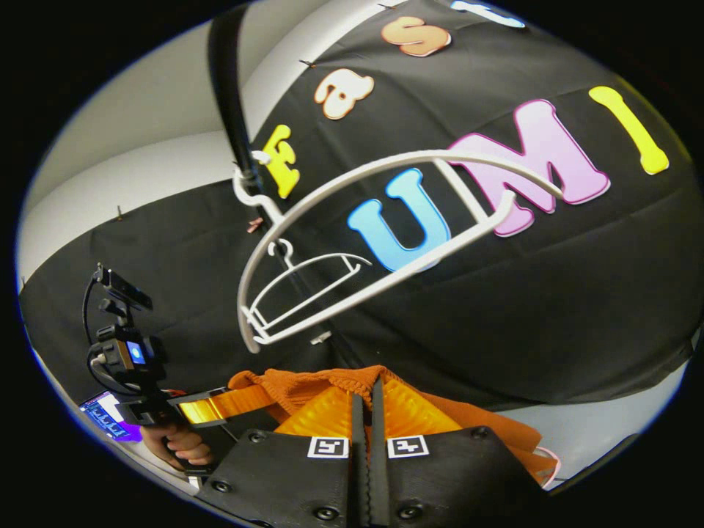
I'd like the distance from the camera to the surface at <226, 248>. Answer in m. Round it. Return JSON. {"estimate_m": 1.06}
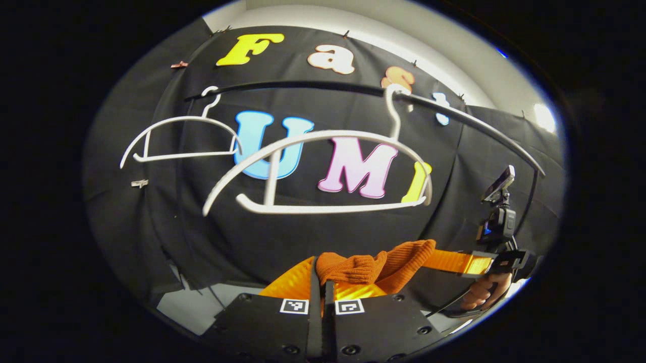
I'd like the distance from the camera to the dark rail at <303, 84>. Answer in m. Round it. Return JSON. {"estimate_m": 0.16}
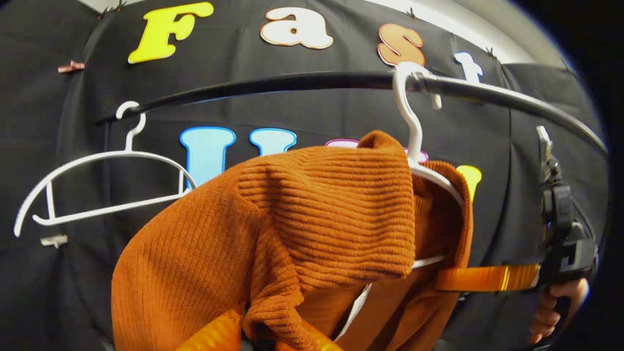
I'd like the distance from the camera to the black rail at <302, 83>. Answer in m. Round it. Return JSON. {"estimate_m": 0.17}
